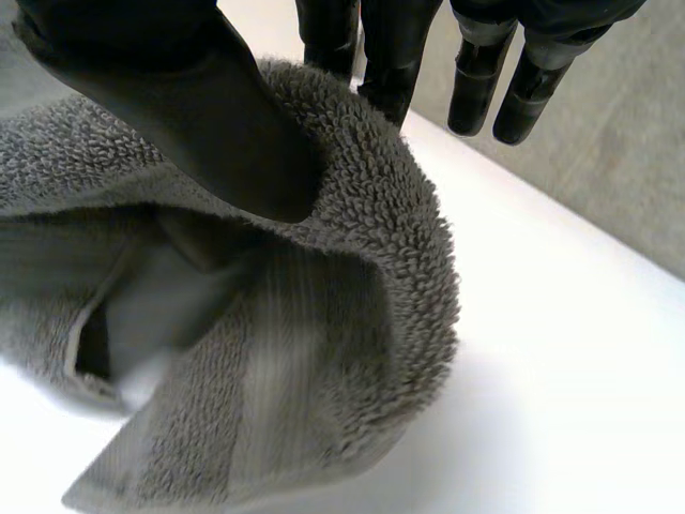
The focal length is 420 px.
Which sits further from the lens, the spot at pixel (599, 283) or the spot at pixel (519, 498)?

spot at pixel (599, 283)

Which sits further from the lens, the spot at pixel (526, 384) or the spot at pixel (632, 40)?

spot at pixel (632, 40)

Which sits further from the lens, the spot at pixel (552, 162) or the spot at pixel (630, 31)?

spot at pixel (552, 162)

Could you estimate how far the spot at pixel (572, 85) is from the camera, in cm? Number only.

61.0

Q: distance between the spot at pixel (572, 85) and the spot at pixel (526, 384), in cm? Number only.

47.2

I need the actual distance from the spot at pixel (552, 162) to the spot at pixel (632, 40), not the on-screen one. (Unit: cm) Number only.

17.9

